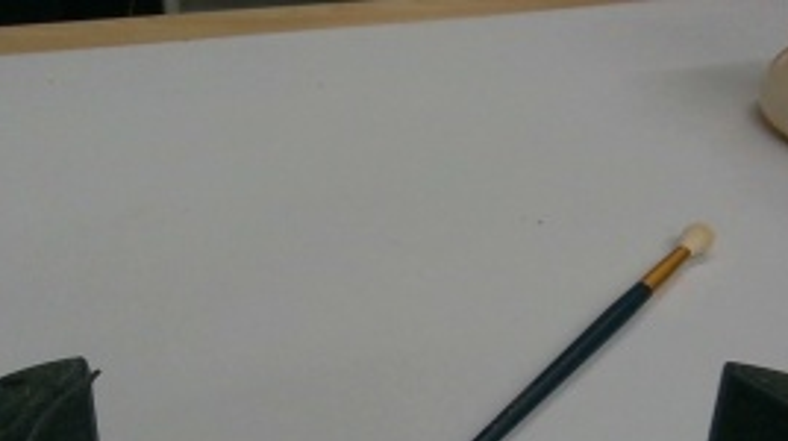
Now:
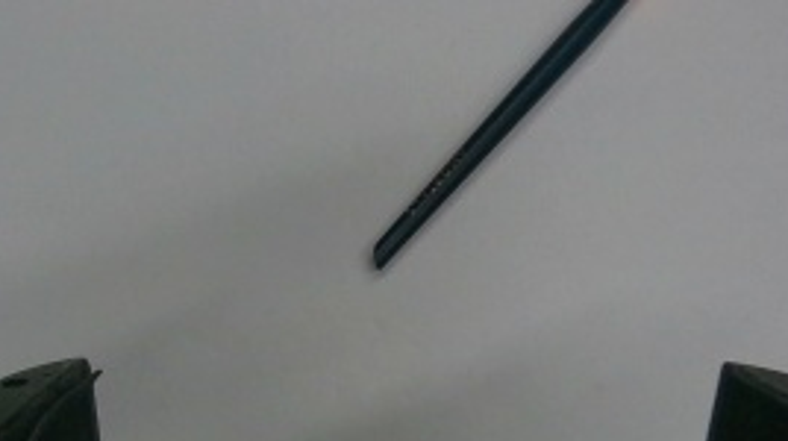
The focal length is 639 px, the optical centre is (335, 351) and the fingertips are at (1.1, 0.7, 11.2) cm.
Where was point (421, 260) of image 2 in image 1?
out of view
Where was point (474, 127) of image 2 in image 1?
[540, 371]
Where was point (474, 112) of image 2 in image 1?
[539, 360]
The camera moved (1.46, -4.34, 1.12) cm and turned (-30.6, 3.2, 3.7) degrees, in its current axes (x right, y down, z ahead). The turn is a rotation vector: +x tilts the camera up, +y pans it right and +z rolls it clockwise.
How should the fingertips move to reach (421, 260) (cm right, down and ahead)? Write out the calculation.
Same point in image 1: out of view, so can't triangulate
Estimated depth ≈ 16.1 cm
Right of the camera = (x - centre x) * depth / focal length = (421 - 335) * 16.1 / 639 = 2.2 cm
Down from the camera = (y - centre y) * depth / focal length = (260 - 351) * 16.1 / 639 = -2.3 cm
Offset = (right, down, depth) - fingertips = (2.2, -2.3, 16.1) - (1.1, 0.7, 11.2) = (1.1, -3.0, 4.9) cm
Is that point where the fingertips would close? no
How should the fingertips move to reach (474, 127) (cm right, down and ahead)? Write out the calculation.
Same point in image 1: (540, 371)
Lens distortion: small
Without the rotation = (540, 371) rotated by (30.6, -3.2, -3.7) degrees = (516, -12)
Shift in y = -12 - 127 = -139 px
Pixels from centre = -12 - 351 = -363 px
Depth = (focal length * move down - pixels from centre * move ahead) / shift = (639 * (-4.34) - (-363) * 1.12) / (-139) = (-2773.26 - (-406.56)) / (-139) = -2366.7 / (-139) = 17.0 cm
Right of the camera = (x - centre x) * depth / focal length = (474 - 335) * 17.0 / 639 = 3.7 cm
Down from the camera = (y - centre y) * depth / focal length = (127 - 351) * 17.0 / 639 = -6.0 cm
Offset = (right, down, depth) - fingertips = (3.7, -6.0, 17.0) - (1.1, 0.7, 11.2) = (2.6, -6.7, 5.8) cm
Is that point where the fingertips would close? no
